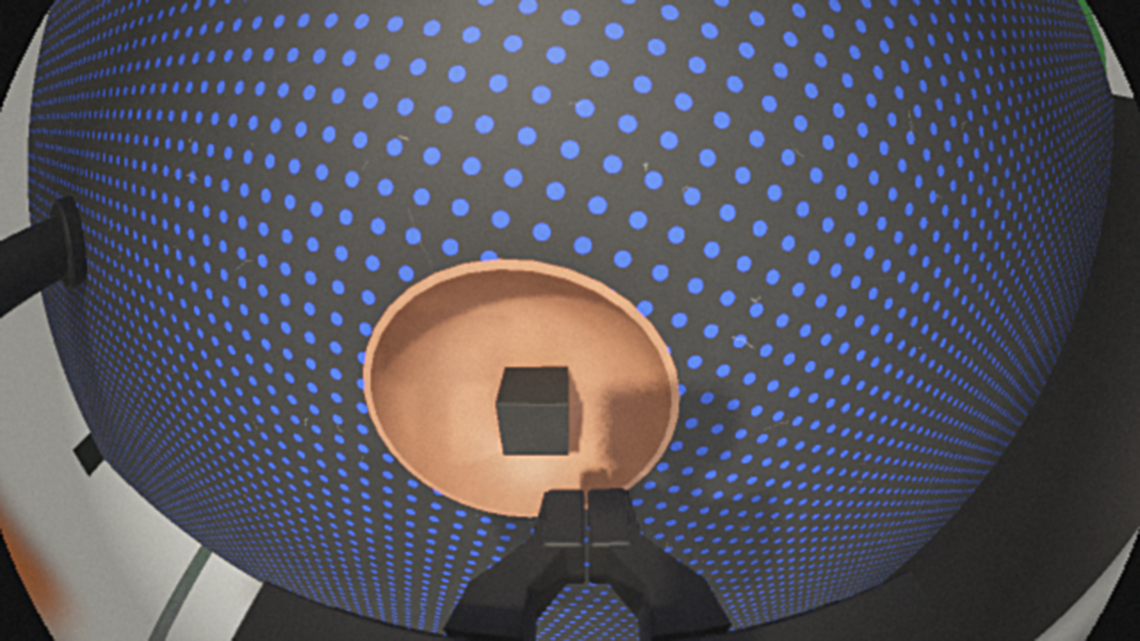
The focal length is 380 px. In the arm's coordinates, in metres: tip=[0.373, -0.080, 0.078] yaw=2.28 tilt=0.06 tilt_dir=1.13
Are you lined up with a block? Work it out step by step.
Block: pixel (533, 412)
Where the gripper would land: (580, 390)
Error right in the picture ≈ -0.018 m
Error up in the picture ≈ 0.010 m (measured in the arm's xy plane; from this camera angle, the point appears below the landing spot)
Picture right, in the arm's axes = (cos(yaw), sin(yaw)) = (cos(2.28), sin(2.28)) = (-0.651, 0.759)
Picture up, in the arm's axes = (-sin(yaw), cos(yaw)) = (-0.759, -0.651)
Move = error right × picture right + error up × picture up = -0.018 × (-0.651, 0.759) + 0.010 × (-0.759, -0.651) = (0.004, -0.020) m
Goal = tip + move = (0.373, -0.080) + (0.004, -0.020) = (0.377, -0.100) m
Distance to move = √(0.004² + (-0.020)²) = 0.02040 m
Lined up (within 0.02 m)? 0.02040 ≥ 0.02, so no
